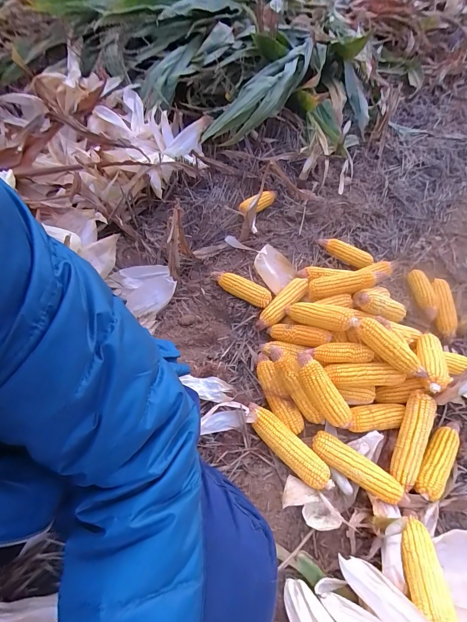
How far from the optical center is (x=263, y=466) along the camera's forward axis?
66.3 cm

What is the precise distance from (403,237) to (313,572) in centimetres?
106.8

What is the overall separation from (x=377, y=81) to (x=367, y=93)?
11.0 centimetres

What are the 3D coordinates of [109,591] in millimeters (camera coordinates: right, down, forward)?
(-78, 176, 194)

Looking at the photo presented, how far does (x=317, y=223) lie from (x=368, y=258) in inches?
8.22

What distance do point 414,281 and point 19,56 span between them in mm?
1769

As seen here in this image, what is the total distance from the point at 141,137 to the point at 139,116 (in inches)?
5.02

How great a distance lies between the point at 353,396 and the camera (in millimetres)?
726

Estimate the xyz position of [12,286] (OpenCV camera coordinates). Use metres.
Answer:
(-0.104, -0.012, 0.145)

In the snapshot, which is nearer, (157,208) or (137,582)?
(137,582)

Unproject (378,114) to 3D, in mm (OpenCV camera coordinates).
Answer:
(742, -1008, 1582)

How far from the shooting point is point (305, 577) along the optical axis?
55.4cm

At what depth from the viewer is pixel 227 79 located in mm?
1261

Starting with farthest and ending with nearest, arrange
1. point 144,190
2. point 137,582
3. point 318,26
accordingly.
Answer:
point 318,26 > point 144,190 > point 137,582

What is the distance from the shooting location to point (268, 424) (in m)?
0.665

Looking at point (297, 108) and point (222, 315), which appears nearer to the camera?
point (222, 315)

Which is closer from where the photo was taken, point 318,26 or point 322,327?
point 322,327

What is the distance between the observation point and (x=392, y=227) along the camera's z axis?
1170mm

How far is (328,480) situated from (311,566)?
14.6 centimetres

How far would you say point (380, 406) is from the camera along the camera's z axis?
0.727 m

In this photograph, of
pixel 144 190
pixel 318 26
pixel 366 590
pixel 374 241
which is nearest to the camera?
pixel 366 590

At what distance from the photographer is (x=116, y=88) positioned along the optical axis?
1.197 m

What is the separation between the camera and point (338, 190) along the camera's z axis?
4.000 feet
